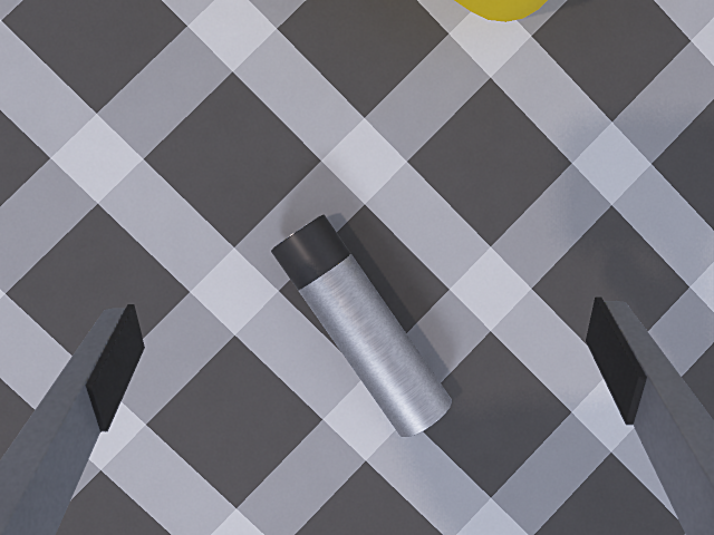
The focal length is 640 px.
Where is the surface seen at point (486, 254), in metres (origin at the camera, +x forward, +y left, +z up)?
(0.196, -0.040, 0.004)

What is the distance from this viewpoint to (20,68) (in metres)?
0.182

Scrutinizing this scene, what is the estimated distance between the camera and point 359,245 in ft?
0.630

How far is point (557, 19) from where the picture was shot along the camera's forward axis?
19.7 centimetres

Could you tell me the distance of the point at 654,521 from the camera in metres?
0.202

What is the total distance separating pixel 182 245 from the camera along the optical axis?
0.613 feet

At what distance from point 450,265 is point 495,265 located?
0.047ft

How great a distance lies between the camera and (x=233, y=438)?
7.45 inches

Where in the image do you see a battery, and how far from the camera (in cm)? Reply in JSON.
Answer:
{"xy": [363, 327], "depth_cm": 17.4}

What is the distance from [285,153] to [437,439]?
9.8cm

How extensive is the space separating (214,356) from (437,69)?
108 millimetres

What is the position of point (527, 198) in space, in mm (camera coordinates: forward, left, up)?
(197, -52, 21)

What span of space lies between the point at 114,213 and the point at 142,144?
0.85 inches

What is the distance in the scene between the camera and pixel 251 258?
189mm

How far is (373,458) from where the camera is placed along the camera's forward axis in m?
0.193
